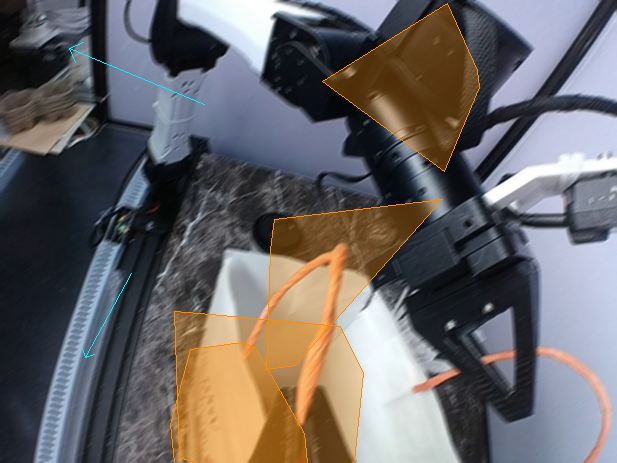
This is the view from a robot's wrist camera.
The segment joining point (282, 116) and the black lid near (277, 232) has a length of 329 mm.
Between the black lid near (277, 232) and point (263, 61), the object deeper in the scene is the black lid near (277, 232).
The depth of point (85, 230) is 551 mm.
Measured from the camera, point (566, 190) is 115 mm away.
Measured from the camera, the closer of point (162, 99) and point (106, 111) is point (162, 99).
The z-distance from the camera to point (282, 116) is 732 mm.
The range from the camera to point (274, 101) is 703 mm.
